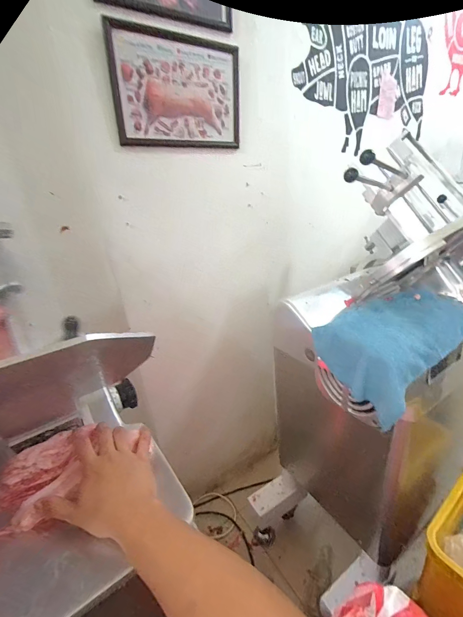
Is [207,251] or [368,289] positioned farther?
[207,251]

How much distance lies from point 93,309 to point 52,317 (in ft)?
0.47

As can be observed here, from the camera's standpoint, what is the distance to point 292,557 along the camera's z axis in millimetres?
1009

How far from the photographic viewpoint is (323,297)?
0.80m

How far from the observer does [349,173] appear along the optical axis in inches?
22.61

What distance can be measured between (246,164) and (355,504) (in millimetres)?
1217

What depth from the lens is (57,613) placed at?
315 mm

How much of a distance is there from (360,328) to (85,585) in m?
0.51

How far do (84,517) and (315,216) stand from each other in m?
1.22

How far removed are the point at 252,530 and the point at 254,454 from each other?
0.943 ft

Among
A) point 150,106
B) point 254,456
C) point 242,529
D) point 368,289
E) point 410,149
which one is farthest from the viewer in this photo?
point 254,456

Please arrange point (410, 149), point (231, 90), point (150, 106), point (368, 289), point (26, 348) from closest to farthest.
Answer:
point (26, 348), point (368, 289), point (150, 106), point (231, 90), point (410, 149)

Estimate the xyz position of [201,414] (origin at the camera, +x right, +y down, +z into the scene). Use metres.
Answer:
(-0.114, 0.402, 1.116)

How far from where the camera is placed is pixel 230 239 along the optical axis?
40.20 inches

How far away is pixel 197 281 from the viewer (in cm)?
101.2

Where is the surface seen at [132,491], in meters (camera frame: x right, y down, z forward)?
(-0.134, 0.248, 0.398)

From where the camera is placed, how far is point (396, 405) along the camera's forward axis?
446 mm

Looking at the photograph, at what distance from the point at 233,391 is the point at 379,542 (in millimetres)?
623

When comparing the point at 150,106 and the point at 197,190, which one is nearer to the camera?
the point at 150,106

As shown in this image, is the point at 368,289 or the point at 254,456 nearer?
the point at 368,289

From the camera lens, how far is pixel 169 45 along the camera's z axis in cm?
68.3

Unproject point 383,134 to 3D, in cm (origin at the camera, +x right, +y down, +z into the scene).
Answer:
(68.7, -79.0, 133.6)

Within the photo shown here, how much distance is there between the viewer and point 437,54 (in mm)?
1393
